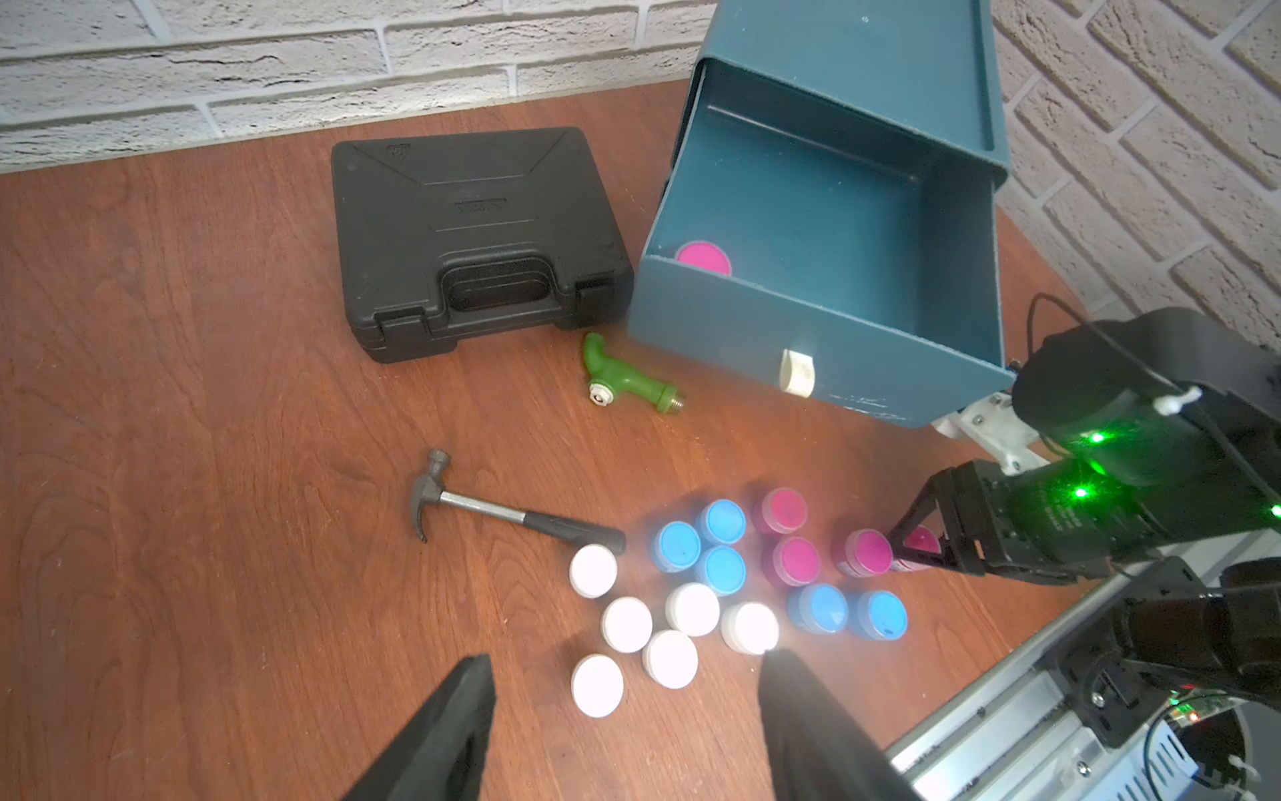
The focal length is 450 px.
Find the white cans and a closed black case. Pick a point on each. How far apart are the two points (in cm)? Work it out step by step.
White cans: at (628, 624), depth: about 31.4 cm
Closed black case: at (471, 229), depth: about 38.4 cm
Offset in the image plane: about 31.6 cm
Depth offset = 38.4 - 31.4 = 7.0 cm
Distance = sqrt(offset in the image plane^2 + depth offset^2) = sqrt(31.6^2 + 7.0^2) = 32.4 cm
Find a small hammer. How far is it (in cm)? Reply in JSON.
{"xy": [514, 517], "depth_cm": 35.4}
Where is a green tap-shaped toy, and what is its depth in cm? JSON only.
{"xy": [624, 378], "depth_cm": 40.0}
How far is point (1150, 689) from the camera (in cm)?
37.6
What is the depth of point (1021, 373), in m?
0.251
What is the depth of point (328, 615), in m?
0.319
